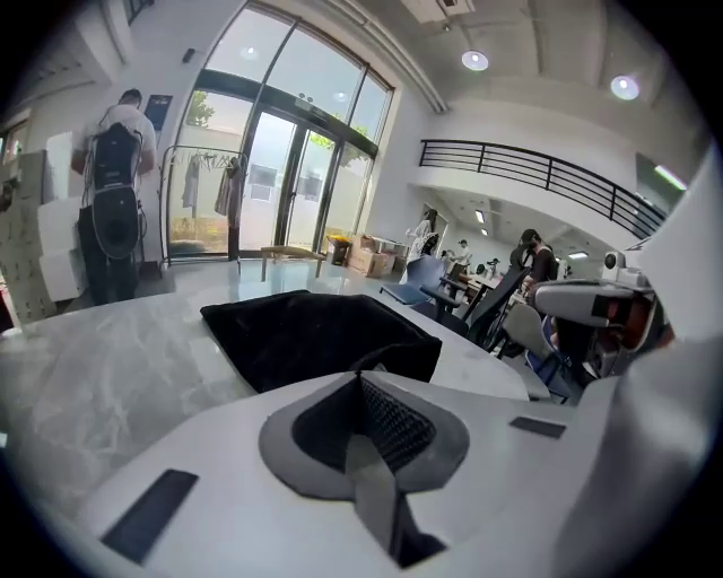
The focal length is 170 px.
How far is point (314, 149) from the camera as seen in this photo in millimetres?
2335

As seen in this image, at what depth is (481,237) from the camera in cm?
486.3

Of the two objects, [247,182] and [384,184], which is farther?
[384,184]

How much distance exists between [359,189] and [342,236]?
43.49 inches

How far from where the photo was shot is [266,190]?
2.180m

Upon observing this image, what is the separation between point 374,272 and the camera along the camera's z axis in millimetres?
3338

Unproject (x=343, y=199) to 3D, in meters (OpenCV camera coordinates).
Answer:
(-0.260, -1.828, 3.203)

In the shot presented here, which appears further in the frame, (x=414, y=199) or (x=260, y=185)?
(x=414, y=199)

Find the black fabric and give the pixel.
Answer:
(389, 359)

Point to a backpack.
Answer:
[113, 213]

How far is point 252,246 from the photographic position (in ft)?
7.987

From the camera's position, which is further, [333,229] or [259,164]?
[333,229]

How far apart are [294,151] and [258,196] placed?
3.019ft

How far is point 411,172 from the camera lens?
3693 millimetres

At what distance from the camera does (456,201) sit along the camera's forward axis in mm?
4425

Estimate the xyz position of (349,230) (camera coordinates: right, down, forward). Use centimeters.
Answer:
(-16.1, -130.9, 368.3)

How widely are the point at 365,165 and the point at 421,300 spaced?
10.563 ft

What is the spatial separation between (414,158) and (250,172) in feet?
12.136

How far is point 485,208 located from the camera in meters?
3.751
